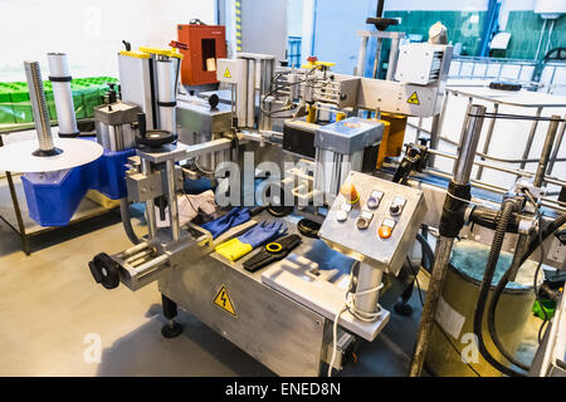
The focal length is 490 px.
1. Which is more close to camera, the coiled hose located at (488, 284) or the orange machine housing? Answer in JSON.
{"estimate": "coiled hose"}
2. How long would a straight line from the chrome cylinder located at (39, 106) to the spot at (370, 285) be? Answer in metres. Roughly is fine. Answer in JSON.
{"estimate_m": 1.3}
3. nearer the camera? the control panel face plate or the chrome cylinder located at (39, 106)
Answer in JSON.
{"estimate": "control panel face plate"}
4. Is the spot at (370, 285) more in the foreground than the spot at (179, 254)? Answer in JSON.
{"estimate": true}
